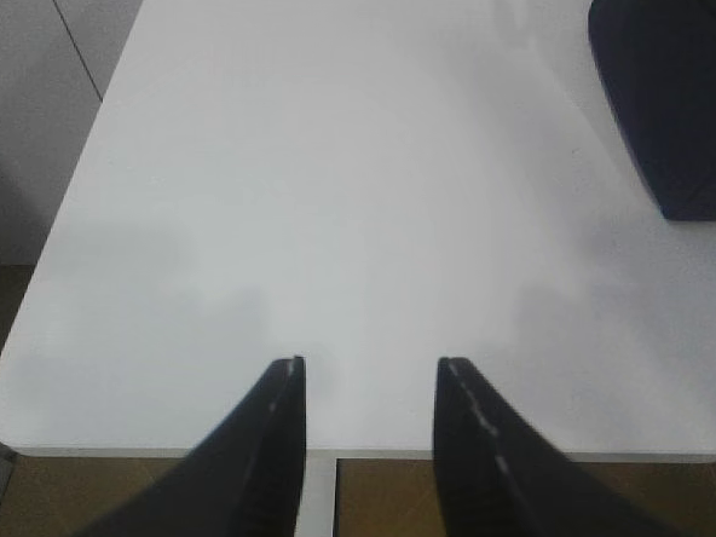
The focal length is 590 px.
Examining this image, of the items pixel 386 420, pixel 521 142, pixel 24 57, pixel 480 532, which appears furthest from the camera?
pixel 24 57

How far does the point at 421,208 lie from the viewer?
0.392 meters

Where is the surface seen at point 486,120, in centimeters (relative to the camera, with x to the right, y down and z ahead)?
(9.7, -11.2, 44.6)

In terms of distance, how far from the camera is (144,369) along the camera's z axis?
320 millimetres

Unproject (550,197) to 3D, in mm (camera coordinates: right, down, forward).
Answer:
(130, -48, 401)

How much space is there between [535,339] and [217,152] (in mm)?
245

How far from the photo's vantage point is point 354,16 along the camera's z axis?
519 mm

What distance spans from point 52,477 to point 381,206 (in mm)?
1010

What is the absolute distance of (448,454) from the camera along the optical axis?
0.343 feet

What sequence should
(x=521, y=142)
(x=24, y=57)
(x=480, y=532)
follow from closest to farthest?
(x=480, y=532) < (x=521, y=142) < (x=24, y=57)

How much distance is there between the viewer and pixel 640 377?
328mm

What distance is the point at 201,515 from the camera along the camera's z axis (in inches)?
2.67

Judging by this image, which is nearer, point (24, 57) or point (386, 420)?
point (386, 420)

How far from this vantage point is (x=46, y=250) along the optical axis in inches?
14.22

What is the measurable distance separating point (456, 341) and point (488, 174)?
135 mm

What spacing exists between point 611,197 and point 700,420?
15.4 centimetres

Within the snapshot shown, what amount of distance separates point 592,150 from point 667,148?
6.0 cm

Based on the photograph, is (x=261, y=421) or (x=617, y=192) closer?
(x=261, y=421)

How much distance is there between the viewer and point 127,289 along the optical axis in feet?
1.141

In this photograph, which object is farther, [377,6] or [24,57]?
[24,57]

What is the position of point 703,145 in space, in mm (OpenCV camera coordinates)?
(201, -72, 346)

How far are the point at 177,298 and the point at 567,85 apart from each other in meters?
0.343

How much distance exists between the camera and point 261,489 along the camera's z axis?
0.079 metres
